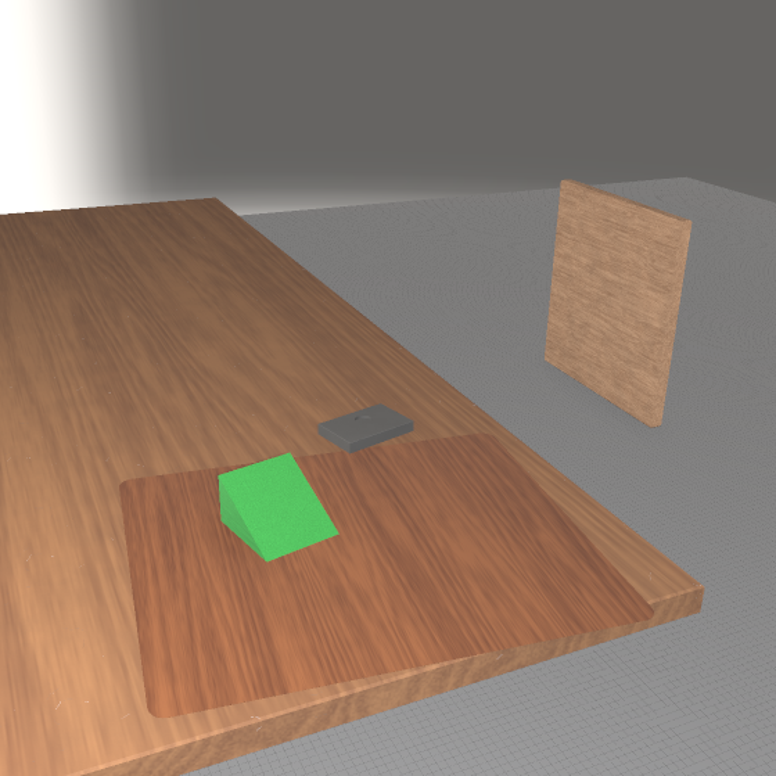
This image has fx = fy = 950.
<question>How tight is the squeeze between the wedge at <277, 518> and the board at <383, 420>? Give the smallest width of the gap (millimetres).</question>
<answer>Approx. 105 mm</answer>
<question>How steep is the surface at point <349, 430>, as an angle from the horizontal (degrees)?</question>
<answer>Approx. 1°</answer>
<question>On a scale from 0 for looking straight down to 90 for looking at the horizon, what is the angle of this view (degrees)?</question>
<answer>Approx. 66°</answer>
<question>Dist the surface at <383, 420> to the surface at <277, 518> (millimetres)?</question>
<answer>Approx. 236 mm</answer>
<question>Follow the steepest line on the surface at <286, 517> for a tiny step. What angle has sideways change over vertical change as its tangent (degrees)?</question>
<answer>Approx. 60°</answer>
